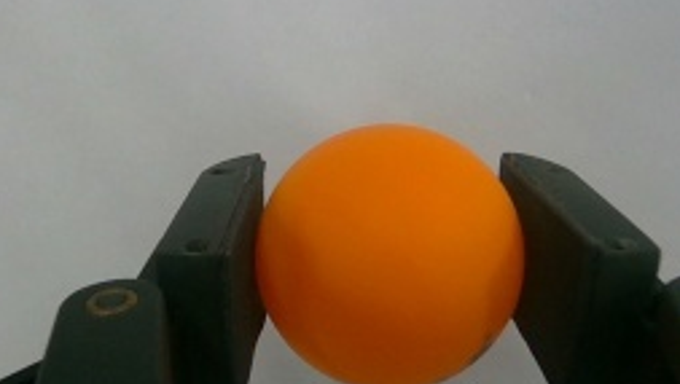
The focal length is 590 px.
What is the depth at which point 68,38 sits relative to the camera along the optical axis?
0.165 m

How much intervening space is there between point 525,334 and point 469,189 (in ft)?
0.088

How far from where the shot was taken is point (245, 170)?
108 millimetres

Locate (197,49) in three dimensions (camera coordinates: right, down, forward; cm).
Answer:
(-3.9, -3.8, 15.9)

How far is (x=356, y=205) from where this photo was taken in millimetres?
89

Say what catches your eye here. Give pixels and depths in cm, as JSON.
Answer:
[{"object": "orange ball", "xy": [391, 256], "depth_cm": 8.6}]

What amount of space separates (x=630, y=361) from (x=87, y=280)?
136 mm

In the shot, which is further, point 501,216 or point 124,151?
point 124,151

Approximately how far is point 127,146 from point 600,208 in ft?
0.403

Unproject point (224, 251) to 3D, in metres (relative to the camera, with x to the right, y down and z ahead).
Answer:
(-0.016, 0.008, 0.079)

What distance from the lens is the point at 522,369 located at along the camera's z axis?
14.2 cm

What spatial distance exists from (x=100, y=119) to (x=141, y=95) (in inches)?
0.53

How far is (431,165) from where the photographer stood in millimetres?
93

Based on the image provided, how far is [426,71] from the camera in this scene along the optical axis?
0.490 ft

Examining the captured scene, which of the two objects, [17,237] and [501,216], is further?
[17,237]

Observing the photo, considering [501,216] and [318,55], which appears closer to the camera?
[501,216]

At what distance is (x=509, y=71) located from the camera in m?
0.146

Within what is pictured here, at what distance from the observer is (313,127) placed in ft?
0.502
